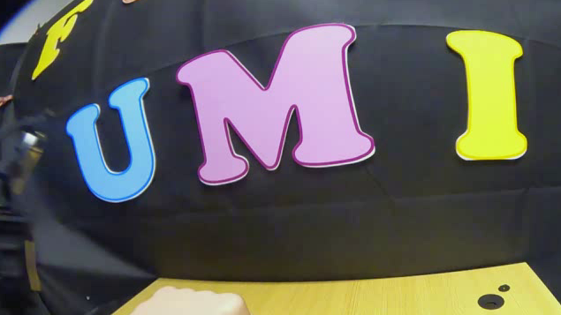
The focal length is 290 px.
the spot at (297, 243) depth from viewpoint (centimetres):
59.0
measured depth of the spot at (238, 138) (centimetres):
54.8
range to the spot at (321, 189) (centimetres):
53.2
camera range to the spot at (352, 136) (centimetres):
49.4
the spot at (394, 210) depth from viewpoint (centimetres):
50.6
est. distance the spot at (321, 189) to the spot at (238, 138) (centimetres):
19.6
3D distance between the spot at (145, 288) and the spot at (352, 136) (centimetres):
84.8
